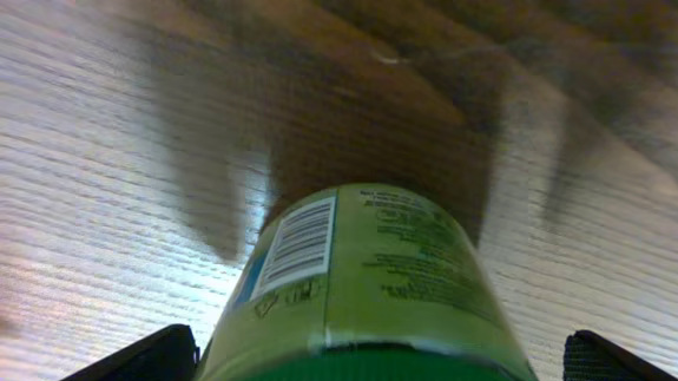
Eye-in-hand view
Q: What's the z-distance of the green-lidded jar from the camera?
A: 0.057 m
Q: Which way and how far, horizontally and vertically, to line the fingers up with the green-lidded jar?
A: left by 0.002 m and up by 0.030 m
